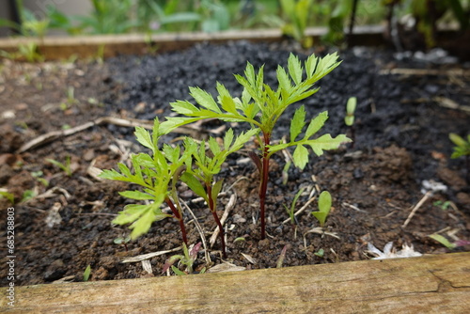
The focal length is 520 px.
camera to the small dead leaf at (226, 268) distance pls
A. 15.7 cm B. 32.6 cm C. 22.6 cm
C
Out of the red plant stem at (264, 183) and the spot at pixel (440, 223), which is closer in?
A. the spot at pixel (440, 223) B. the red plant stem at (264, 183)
B
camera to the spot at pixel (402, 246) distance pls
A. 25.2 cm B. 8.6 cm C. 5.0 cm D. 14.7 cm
A
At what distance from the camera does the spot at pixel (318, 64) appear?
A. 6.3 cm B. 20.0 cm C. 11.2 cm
B
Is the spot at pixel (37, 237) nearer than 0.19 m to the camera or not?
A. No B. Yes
A
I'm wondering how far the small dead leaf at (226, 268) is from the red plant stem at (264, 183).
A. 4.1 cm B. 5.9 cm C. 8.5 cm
A
